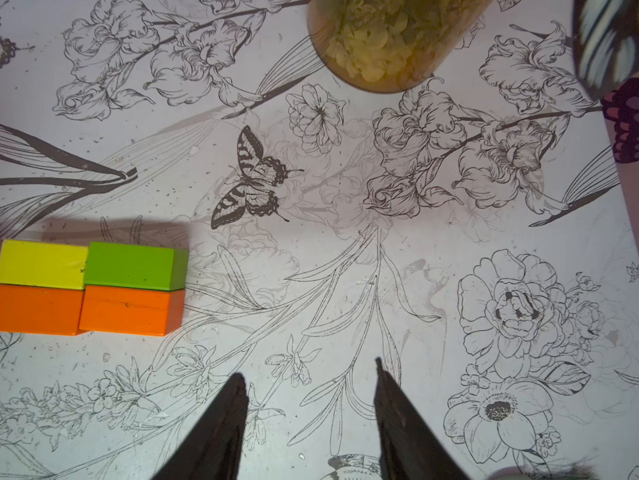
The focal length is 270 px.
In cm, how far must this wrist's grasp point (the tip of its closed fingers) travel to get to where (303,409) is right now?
15.4

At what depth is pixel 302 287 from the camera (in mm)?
235

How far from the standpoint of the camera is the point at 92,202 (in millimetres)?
222

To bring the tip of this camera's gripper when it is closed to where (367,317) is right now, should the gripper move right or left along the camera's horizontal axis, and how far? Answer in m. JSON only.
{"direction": "right", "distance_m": 0.044}

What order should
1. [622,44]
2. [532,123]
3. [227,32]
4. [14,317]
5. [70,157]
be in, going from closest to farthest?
[622,44], [14,317], [70,157], [227,32], [532,123]

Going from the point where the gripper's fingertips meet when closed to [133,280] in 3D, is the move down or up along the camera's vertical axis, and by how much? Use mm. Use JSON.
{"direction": "up", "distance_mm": 22}

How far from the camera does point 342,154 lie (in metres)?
0.251

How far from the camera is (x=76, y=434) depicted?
20.5 cm

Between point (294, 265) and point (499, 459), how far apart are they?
23.4 centimetres

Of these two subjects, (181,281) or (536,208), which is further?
(536,208)

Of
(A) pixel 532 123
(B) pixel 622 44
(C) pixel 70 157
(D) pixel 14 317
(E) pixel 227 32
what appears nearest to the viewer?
(B) pixel 622 44

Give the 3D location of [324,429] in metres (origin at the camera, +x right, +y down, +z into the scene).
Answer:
(0.003, 0.146, 0.226)

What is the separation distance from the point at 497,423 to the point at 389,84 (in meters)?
0.298

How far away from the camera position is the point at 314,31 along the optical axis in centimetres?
24.5

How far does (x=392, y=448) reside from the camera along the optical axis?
0.082 meters

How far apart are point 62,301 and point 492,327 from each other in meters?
0.347

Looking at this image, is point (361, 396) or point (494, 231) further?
point (494, 231)

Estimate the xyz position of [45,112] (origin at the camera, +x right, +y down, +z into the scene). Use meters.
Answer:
(-0.241, -0.104, 0.225)

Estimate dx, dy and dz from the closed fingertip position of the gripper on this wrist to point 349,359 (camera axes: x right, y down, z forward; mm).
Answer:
(28, 46, 137)

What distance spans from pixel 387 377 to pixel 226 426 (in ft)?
0.179

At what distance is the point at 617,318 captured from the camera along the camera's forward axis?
0.864 feet

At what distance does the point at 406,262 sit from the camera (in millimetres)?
247

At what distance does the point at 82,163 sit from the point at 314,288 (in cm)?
22.6

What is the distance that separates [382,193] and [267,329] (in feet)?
0.501

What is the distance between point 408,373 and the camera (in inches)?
9.36

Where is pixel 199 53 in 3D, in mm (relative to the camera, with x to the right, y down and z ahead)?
(-113, -163, 246)

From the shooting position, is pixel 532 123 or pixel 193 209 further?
pixel 532 123
